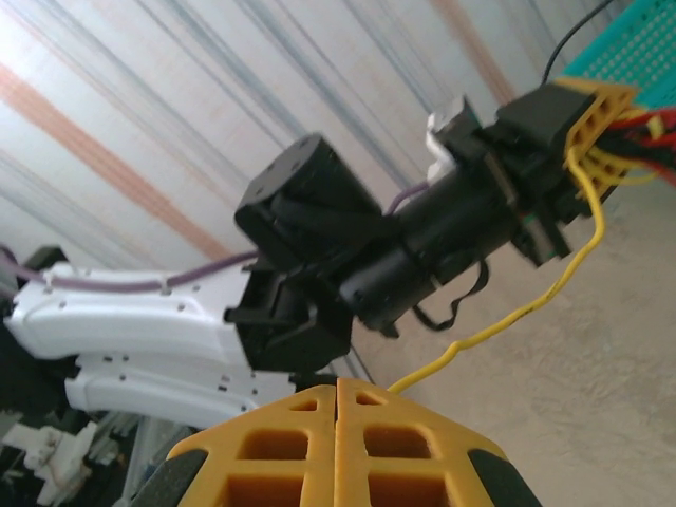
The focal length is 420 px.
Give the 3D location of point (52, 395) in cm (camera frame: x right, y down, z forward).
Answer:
(-23.9, 12.2, 34.8)

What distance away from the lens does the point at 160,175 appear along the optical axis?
607 millimetres

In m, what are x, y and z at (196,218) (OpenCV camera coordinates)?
(-0.214, -0.051, 0.641)

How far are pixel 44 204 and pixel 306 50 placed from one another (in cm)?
43.3

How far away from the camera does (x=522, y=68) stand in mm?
698

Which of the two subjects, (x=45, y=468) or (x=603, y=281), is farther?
(x=45, y=468)

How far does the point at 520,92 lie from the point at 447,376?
0.513 metres

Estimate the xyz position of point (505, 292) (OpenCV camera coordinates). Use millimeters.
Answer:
(207, 50, 506)

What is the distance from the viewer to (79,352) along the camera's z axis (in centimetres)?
32.4

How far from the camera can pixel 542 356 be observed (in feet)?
1.377

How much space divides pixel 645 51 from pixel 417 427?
66.3 cm

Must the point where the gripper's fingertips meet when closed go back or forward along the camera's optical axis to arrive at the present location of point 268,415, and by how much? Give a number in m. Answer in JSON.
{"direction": "back", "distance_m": 0.019}

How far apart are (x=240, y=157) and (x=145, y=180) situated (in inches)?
5.54

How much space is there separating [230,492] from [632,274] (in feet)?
1.527

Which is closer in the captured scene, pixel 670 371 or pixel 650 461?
pixel 650 461

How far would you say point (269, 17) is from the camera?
1.887ft

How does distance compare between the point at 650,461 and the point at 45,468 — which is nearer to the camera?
the point at 650,461

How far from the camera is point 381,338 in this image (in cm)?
61.3

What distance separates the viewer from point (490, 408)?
422 mm

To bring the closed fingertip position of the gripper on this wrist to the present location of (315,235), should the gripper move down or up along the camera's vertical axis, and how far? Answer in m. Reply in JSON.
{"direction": "up", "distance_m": 0.043}

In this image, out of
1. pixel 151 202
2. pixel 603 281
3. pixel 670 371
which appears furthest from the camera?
pixel 151 202

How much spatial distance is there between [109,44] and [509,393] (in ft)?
2.090

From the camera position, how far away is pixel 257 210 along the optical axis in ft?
0.761

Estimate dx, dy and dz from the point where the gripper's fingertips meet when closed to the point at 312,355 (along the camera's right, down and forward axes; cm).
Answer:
(-1.6, 3.6, 18.4)

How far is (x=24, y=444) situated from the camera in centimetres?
110.6

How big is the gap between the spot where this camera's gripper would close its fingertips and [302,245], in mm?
154

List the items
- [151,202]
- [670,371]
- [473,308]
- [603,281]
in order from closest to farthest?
[670,371] < [603,281] < [473,308] < [151,202]
